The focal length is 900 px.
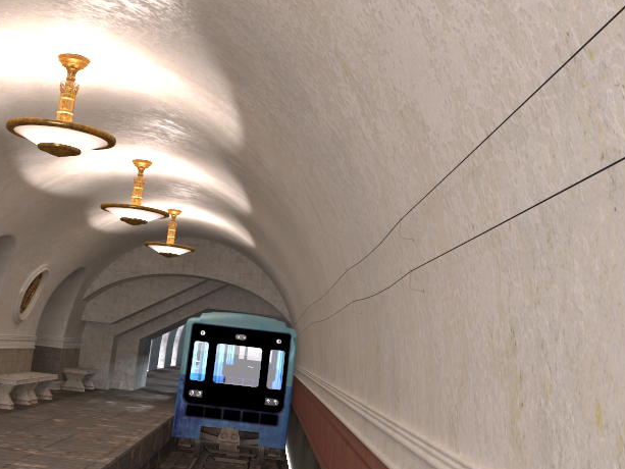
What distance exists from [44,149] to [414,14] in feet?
19.8

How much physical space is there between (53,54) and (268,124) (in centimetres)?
246

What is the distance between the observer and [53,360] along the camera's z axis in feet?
70.8

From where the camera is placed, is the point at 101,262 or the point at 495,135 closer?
the point at 495,135

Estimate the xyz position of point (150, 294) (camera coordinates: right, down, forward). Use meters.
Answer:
(-4.18, 1.53, 23.33)

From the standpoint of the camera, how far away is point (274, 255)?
16060mm

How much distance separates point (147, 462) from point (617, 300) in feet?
49.7

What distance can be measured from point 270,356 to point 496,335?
1476 centimetres

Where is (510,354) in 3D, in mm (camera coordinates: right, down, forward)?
(580, 350, 2710)

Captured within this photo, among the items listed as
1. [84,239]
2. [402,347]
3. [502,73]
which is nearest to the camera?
[502,73]

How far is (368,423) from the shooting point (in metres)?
6.19

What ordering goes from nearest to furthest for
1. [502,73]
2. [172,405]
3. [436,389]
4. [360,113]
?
[502,73] → [436,389] → [360,113] → [172,405]

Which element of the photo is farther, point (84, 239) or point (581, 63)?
point (84, 239)

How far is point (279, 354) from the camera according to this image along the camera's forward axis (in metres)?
17.4

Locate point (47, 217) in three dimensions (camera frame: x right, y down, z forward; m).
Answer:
(-4.50, -0.28, 15.20)

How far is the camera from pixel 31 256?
16.3 m

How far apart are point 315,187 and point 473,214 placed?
4185 mm

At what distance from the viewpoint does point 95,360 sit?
936 inches

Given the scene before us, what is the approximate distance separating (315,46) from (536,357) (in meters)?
2.45

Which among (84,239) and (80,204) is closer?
(80,204)

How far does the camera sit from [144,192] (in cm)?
1589

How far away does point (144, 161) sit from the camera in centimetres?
1306

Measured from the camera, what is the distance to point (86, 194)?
15074 millimetres
